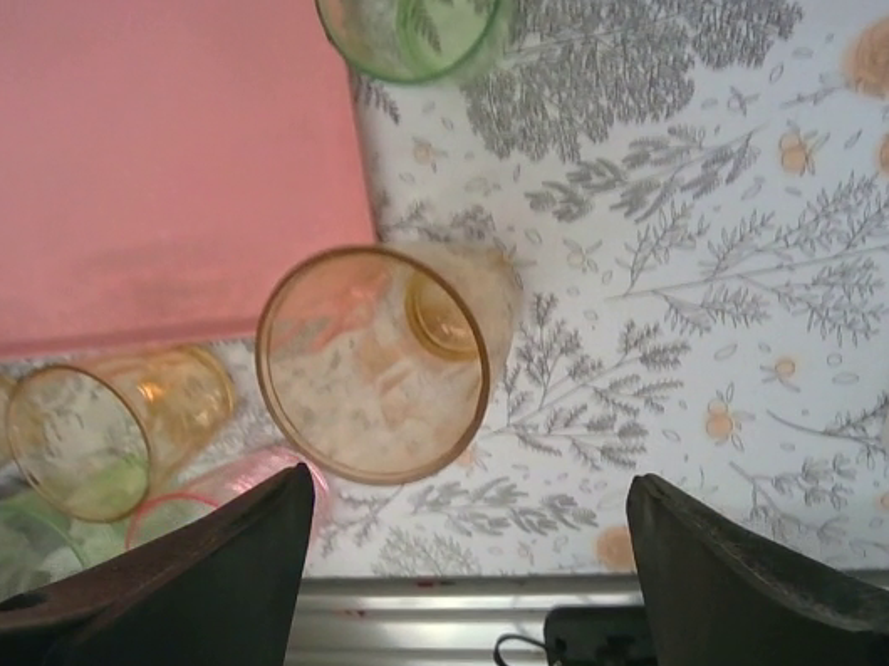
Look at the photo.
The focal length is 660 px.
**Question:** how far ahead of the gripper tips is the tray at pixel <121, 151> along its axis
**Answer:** 255 millimetres.

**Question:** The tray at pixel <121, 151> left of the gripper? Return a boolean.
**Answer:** True

